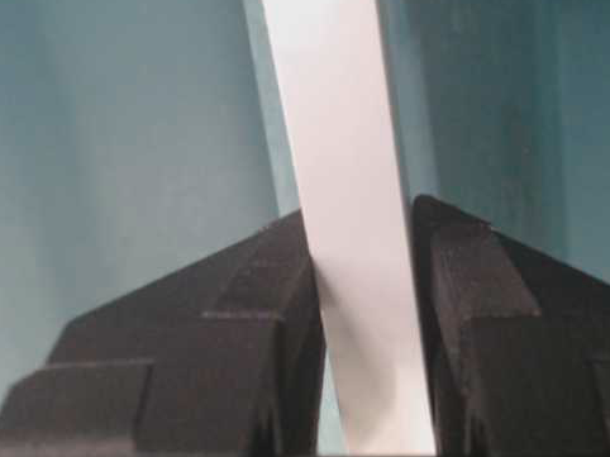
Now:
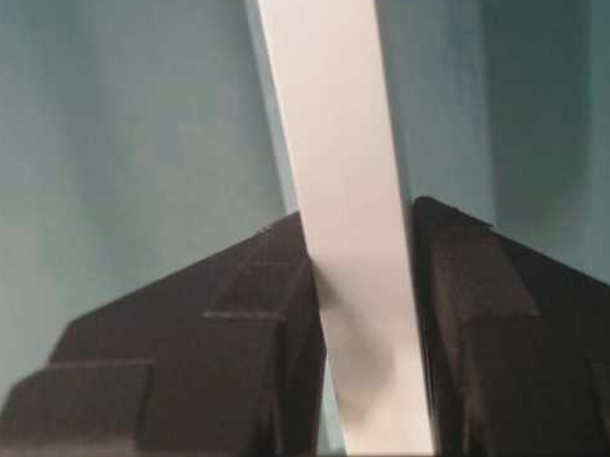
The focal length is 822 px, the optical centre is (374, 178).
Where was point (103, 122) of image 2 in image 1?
[101, 268]
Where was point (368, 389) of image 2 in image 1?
moved
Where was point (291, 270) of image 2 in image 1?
on the gripper
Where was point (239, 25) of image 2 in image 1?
[262, 165]
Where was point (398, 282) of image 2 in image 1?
moved
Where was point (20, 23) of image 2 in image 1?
[13, 157]
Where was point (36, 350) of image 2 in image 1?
out of view
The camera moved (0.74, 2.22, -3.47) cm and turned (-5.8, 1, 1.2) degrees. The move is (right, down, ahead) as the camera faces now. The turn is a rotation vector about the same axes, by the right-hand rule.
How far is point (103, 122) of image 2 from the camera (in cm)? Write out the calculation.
In image 1: (101, 268)
Lens distortion: small
Corrected for the turn = (101, 268) rotated by (5.8, -1, -1.2) degrees = (88, 191)
Shift in y = 191 − 122 = 69 px
Pixels from centre = 191 − 178 = 13 px
Depth = (focal length × move down − pixels from centre × move ahead) ÷ shift = (822 × 2.22 − 13 × (-3.47)) ÷ 69 = (1824.84 − (-45.11)) ÷ 69 = 1869.95 ÷ 69 = 27.1 cm
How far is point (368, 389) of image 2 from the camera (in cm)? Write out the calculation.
In image 1: it moved, so can't triangulate
Estimated depth ≈ 12.7 cm
